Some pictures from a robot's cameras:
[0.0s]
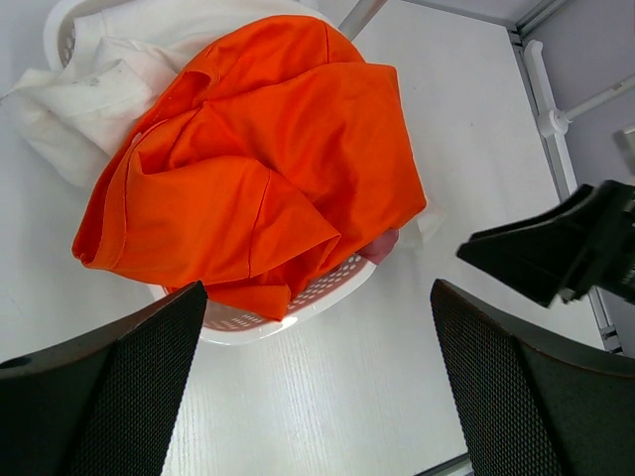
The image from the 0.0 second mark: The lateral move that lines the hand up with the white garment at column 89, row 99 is fifteen centimetres left.
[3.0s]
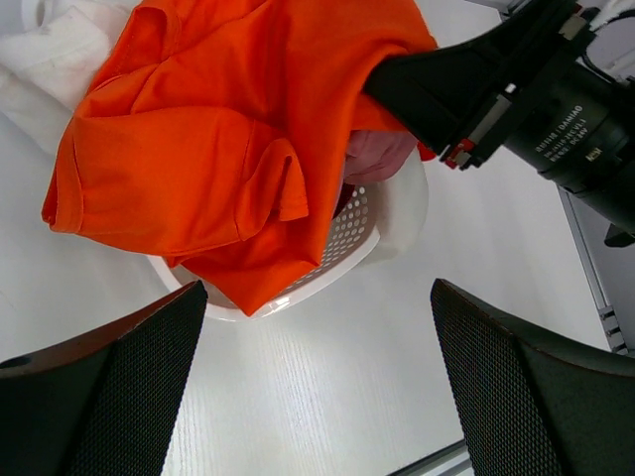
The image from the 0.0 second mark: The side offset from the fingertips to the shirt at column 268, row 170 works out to four centimetres left.
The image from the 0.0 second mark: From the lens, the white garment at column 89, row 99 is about twenty-five centimetres away.
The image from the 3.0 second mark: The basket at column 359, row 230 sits twenty-four centimetres from the gripper's fingertips.
